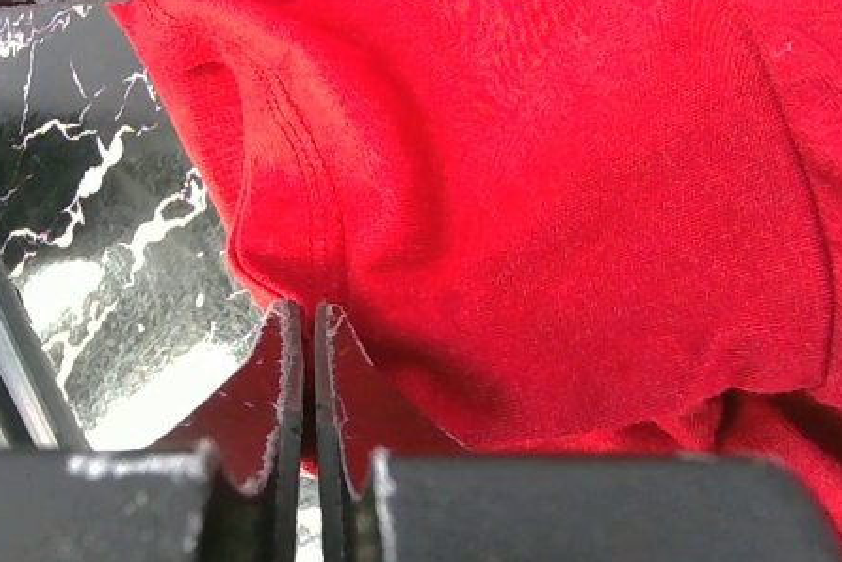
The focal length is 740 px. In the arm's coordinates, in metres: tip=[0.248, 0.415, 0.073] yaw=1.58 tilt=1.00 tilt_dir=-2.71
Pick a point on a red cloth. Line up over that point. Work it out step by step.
Red cloth: pixel (526, 55)
Going straight down, the gripper lands at: (395, 304)
Offset right in the picture: about 0.034 m
Offset up in the picture: about 0.057 m
Picture right, in the arm's axes = (cos(yaw), sin(yaw)) = (cos(1.58), sin(1.58)) = (-0.009, 1.000)
Picture up, in the arm's axes = (-sin(yaw), cos(yaw)) = (-1.000, -0.009)
Move = offset right * picture right + offset up * picture up = 0.034 * (-0.009, 1.000) + 0.057 * (-1.000, -0.009) = (-0.057, 0.033) m
Goal = tip + move = (0.248, 0.415) + (-0.057, 0.033) = (0.191, 0.448) m
Length of the move = sqrt((-0.057)^2 + 0.033^2) = 0.066 m
Lined up already (within 0.02 m)? 0.066 >= 0.02, so no
